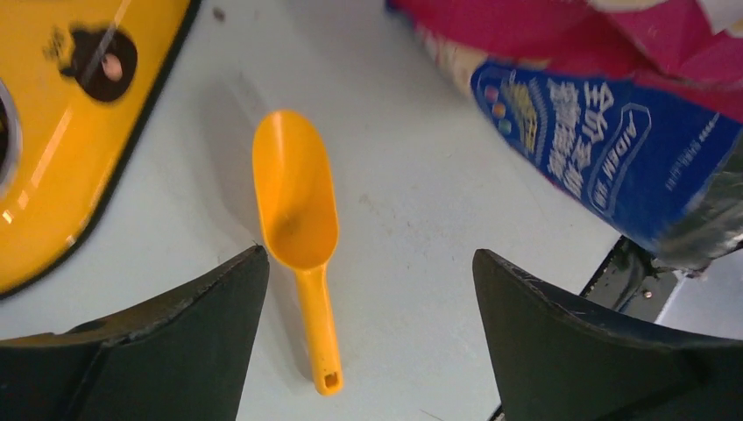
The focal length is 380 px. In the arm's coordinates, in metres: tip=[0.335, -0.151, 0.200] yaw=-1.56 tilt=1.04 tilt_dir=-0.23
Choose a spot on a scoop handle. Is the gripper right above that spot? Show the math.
Scoop handle: pixel (310, 278)
Going straight down, the gripper lands at: (293, 255)
Offset right in the picture ≈ 0.013 m
Offset up in the picture ≈ -0.018 m
Picture right, in the arm's axes = (cos(yaw), sin(yaw)) = (cos(-1.56), sin(-1.56)) = (0.011, -1.000)
Picture up, in the arm's axes = (-sin(yaw), cos(yaw)) = (1.000, 0.011)
Move = offset right · picture right + offset up · picture up = 0.013 · (0.011, -1.000) + (-0.018) · (1.000, 0.011) = (-0.018, -0.013) m
New position = tip + move = (0.335, -0.151) + (-0.018, -0.013) = (0.317, -0.164) m
Length of the move = √((-0.018)² + (-0.013)²) = 0.022 m
Lined up (within 0.02 m)? 0.022 ≥ 0.02, so no
